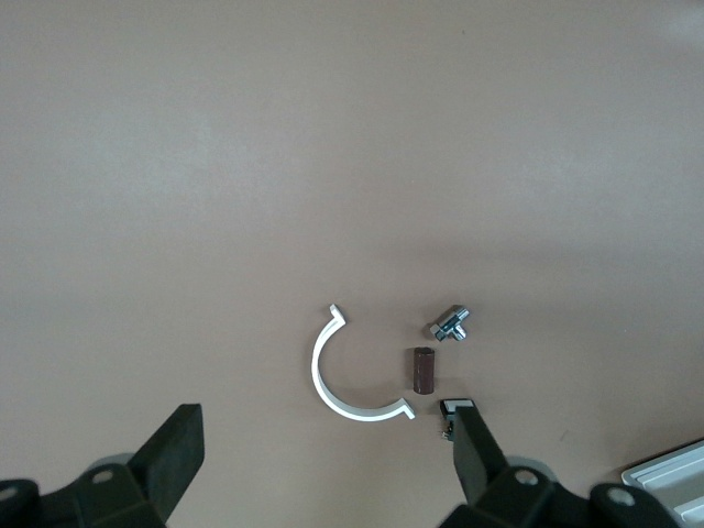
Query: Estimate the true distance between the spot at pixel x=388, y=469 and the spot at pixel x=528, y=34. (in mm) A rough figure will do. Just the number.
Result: 645
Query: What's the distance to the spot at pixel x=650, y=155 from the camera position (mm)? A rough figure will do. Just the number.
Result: 592
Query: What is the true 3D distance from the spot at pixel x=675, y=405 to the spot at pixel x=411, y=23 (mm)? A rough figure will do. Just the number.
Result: 686
